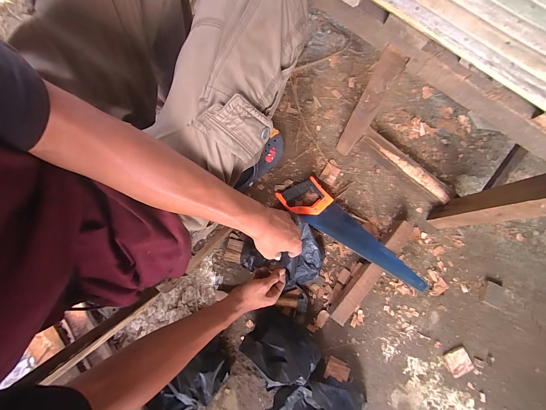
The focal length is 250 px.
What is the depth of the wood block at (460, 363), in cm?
63.4
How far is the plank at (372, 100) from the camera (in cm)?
55.3
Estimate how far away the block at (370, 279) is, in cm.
65.7
